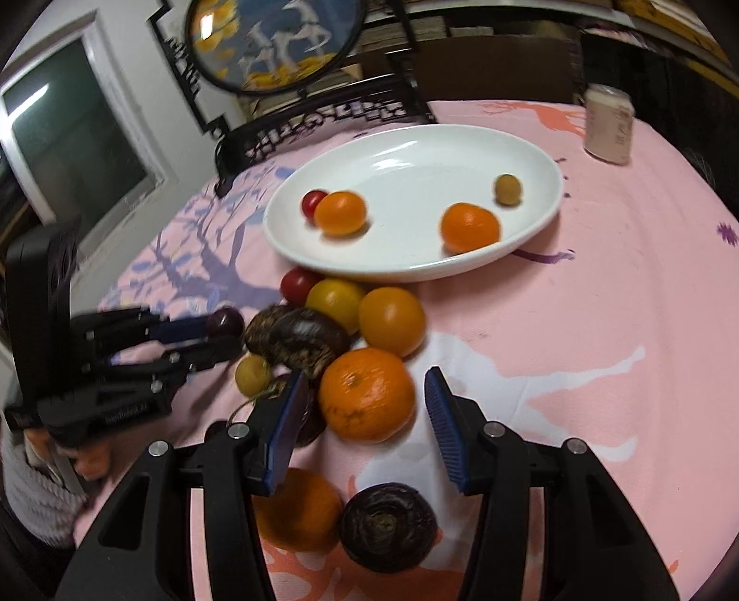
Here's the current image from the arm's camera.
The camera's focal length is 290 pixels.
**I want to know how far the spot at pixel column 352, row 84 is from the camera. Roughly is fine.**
38 cm.

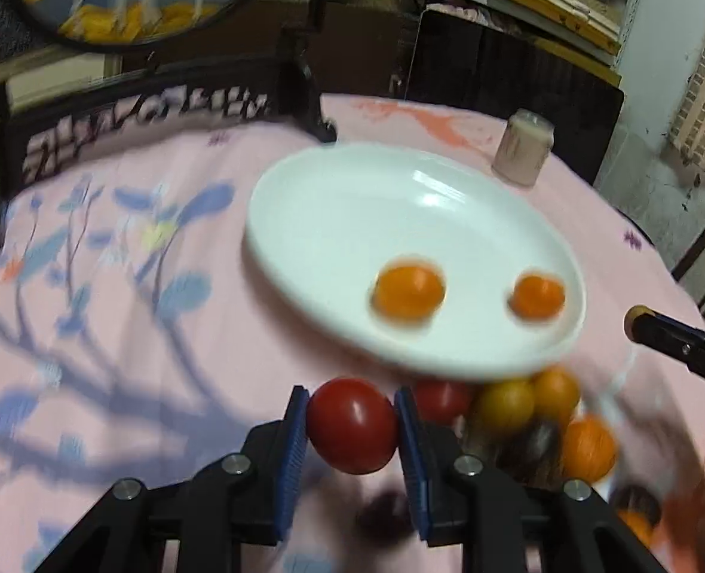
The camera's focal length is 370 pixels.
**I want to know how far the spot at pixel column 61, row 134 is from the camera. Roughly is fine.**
26 cm.

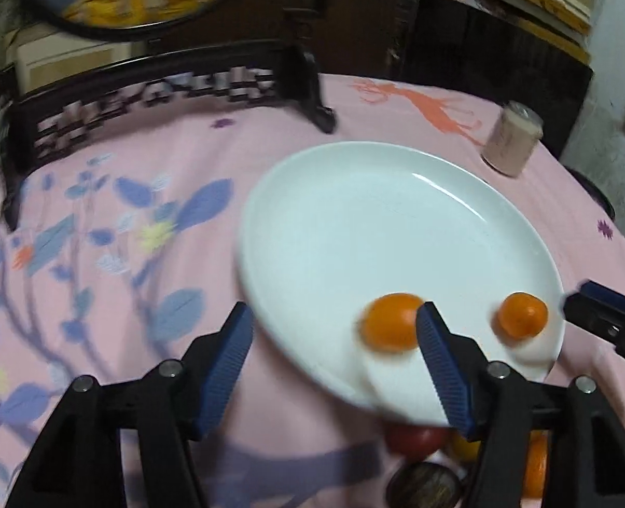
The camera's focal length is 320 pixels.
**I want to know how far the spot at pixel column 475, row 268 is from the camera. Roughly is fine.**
24 cm.

